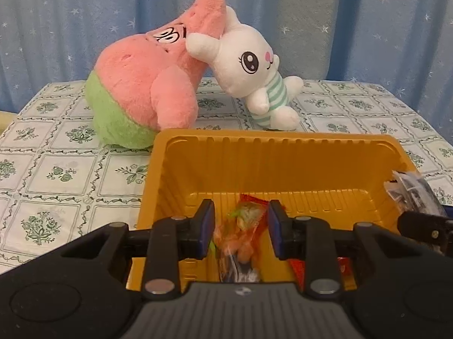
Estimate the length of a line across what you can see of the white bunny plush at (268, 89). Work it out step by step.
Physical size: about 15.3 cm
Endpoints: (220, 39), (298, 121)
Apparent size = sqrt((298 - 220)^2 + (121 - 39)^2) = 113 px
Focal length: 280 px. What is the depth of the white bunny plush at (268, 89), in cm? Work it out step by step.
Distance = focal length * physical size / apparent size = 280 * 15.3 / 113 = 37.9 cm
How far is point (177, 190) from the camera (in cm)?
26.5
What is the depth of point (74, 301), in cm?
4.8
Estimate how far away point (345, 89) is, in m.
0.585
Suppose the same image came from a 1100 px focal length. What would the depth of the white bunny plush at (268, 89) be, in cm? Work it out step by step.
Distance = focal length * physical size / apparent size = 1100 * 15.3 / 113 = 148.9 cm
